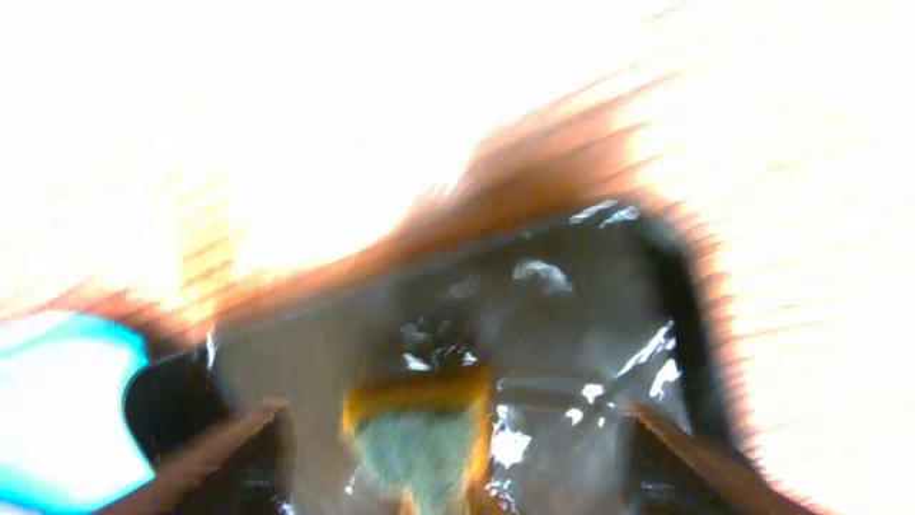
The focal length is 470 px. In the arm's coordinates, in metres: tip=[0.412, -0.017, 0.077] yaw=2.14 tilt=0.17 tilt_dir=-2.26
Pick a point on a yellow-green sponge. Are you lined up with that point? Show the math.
Yellow-green sponge: at (415, 428)
Where the gripper would land: (465, 292)
Gap right in the picture ≈ -0.015 m
Gap up in the picture ≈ -0.039 m
Picture right, in the arm's axes = (cos(yaw), sin(yaw)) = (cos(2.14), sin(2.14)) = (-0.539, 0.842)
Picture up, in the arm's axes = (-sin(yaw), cos(yaw)) = (-0.842, -0.539)
Move = gap right × picture right + gap up × picture up = -0.015 × (-0.539, 0.842) + (-0.039) × (-0.842, -0.539) = (0.041, 0.008) m
New position = tip + move = (0.412, -0.017) + (0.041, 0.008) = (0.453, -0.009) m
Distance to move = √(0.041² + 0.008²) = 0.042 m
Lined up (within 0.02 m)? 0.042 ≥ 0.02, so no
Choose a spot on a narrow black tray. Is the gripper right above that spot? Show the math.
Narrow black tray: at (574, 329)
Where the gripper would land: (465, 292)
Gap right in the picture ≈ 0.040 m
Gap up in the picture ≈ -0.013 m
Picture right, in the arm's axes = (cos(yaw), sin(yaw)) = (cos(2.14), sin(2.14)) = (-0.539, 0.842)
Picture up, in the arm's axes = (-sin(yaw), cos(yaw)) = (-0.842, -0.539)
Move = gap right × picture right + gap up × picture up = 0.040 × (-0.539, 0.842) + (-0.013) × (-0.842, -0.539) = (-0.011, 0.041) m
New position = tip + move = (0.412, -0.017) + (-0.011, 0.041) = (0.401, 0.024) m
Distance to move = √((-0.011)² + 0.041²) = 0.042 m
Lined up (within 0.02 m)? 0.042 ≥ 0.02, so no
